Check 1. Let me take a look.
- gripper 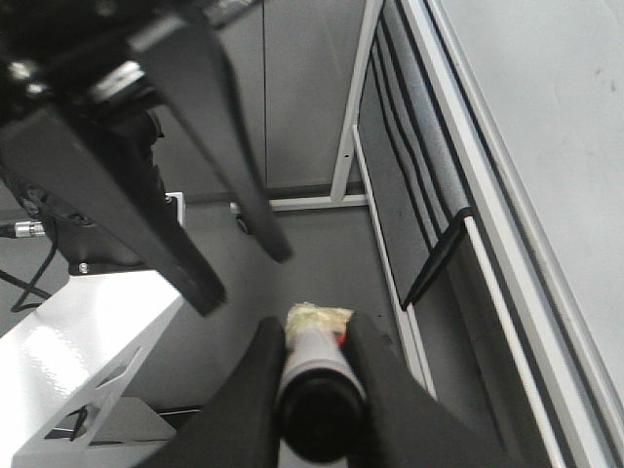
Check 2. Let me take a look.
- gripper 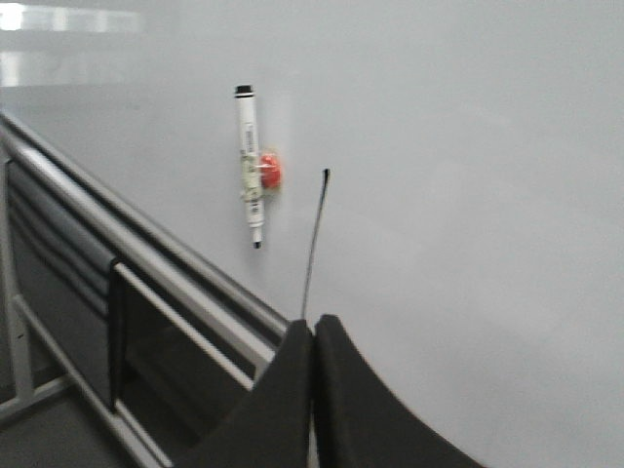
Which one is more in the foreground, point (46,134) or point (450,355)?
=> Point (450,355)
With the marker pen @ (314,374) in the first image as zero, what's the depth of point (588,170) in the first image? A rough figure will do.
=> Roughly 252mm
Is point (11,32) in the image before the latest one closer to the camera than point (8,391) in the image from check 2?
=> Yes
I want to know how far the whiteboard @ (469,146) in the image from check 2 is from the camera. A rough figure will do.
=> Roughly 294mm
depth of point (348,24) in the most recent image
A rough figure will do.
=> Roughly 331mm
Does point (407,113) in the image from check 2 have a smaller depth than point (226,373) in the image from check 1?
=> Yes
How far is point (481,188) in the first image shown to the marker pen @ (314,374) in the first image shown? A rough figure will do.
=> Roughly 427mm
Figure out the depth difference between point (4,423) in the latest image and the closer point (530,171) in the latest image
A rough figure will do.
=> Roughly 921mm
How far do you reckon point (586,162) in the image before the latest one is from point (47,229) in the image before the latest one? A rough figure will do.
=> Roughly 406mm
